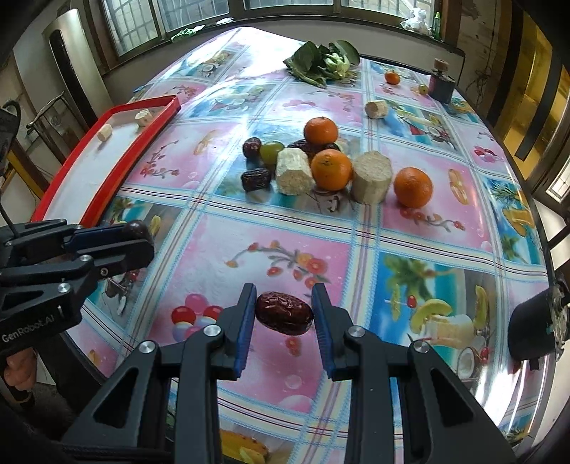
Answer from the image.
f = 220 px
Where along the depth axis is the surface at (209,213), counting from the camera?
18 cm
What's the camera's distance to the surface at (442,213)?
16 cm
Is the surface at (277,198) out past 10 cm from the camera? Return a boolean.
True
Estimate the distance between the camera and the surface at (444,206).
17 cm
